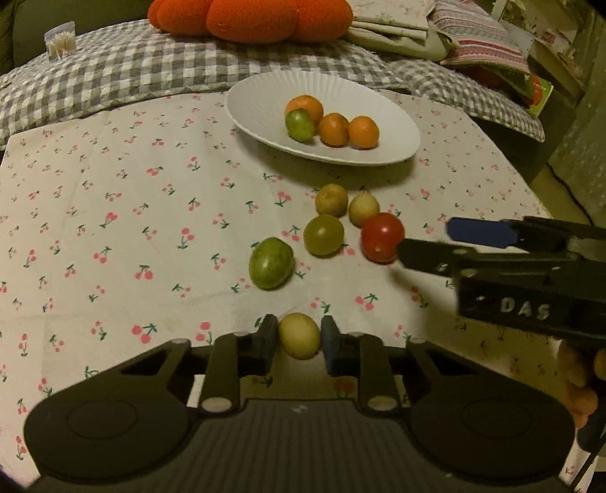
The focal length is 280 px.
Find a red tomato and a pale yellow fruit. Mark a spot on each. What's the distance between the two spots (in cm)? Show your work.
Red tomato: pixel (383, 236), depth ≈ 19.7 cm
Pale yellow fruit: pixel (299, 335), depth ≈ 14.2 cm
Gap in the image plane ≈ 8.1 cm
Depth gap = 19.7 − 14.2 = 5.5 cm
Distance = √(gap in the image plane² + depth gap²) = √(8.1² + 5.5²) = 9.8 cm
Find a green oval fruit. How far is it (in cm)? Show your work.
Location: (272, 263)
Edges: (254, 285), (287, 244)
Size in the image = √((287 − 254)² + (285 − 244)²) = 53 px
Physical size ≈ 3.4 cm
Distance = focal length × physical size ÷ size in the image = 280 × 3.4 ÷ 53 = 18.0 cm
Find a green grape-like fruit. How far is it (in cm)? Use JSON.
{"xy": [324, 235], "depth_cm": 19.8}
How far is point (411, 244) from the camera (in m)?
0.160
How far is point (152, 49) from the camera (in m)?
0.289
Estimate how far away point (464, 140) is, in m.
0.373
